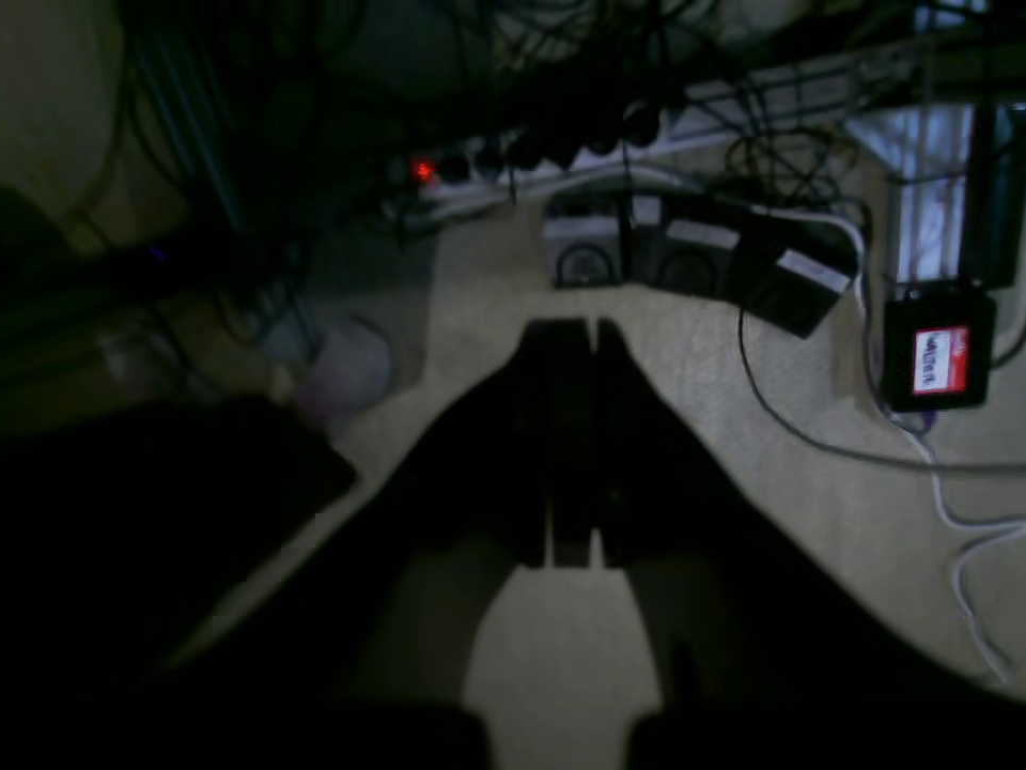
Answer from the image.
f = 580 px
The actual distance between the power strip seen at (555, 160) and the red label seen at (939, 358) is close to 462 millimeters.
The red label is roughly 54 millimeters across.
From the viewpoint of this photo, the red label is 619 millimeters away.
